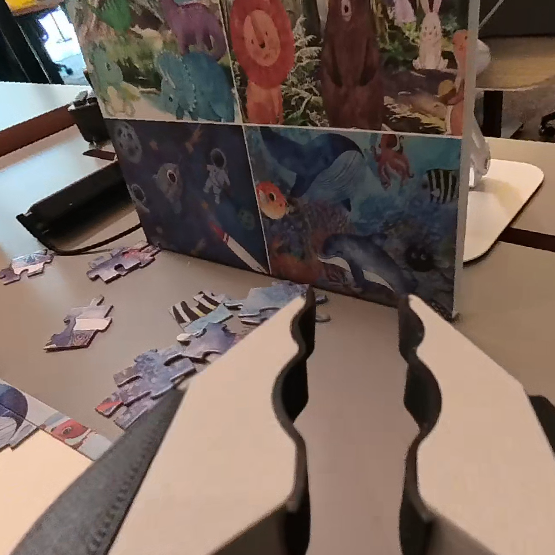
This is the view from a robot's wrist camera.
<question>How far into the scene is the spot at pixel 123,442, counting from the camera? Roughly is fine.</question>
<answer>About 8 cm.</answer>
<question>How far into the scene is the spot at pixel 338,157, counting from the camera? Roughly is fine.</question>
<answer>About 29 cm.</answer>
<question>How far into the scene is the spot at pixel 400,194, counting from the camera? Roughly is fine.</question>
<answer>About 27 cm.</answer>
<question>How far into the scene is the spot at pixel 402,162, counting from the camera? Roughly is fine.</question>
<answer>About 26 cm.</answer>
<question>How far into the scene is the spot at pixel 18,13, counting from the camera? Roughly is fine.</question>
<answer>About 401 cm.</answer>
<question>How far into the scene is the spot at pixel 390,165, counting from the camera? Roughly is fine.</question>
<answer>About 27 cm.</answer>
